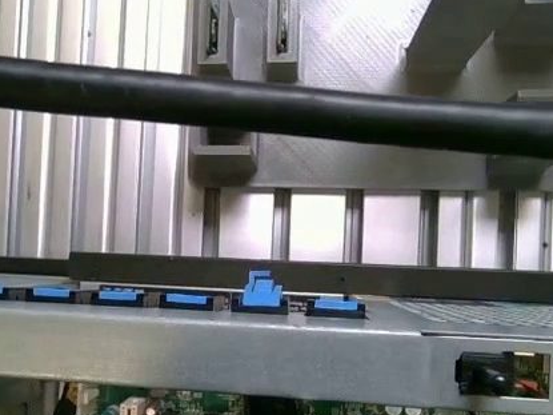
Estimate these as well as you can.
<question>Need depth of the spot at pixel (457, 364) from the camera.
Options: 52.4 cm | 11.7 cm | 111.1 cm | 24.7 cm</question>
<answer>11.7 cm</answer>
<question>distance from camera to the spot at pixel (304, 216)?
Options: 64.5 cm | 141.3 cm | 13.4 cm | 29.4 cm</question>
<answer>29.4 cm</answer>
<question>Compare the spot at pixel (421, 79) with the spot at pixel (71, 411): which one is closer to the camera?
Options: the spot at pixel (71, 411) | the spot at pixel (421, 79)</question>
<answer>the spot at pixel (71, 411)</answer>
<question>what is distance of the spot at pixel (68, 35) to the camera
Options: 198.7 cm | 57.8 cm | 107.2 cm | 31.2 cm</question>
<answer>31.2 cm</answer>
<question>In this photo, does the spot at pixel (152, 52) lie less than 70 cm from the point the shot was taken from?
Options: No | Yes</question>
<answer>Yes</answer>
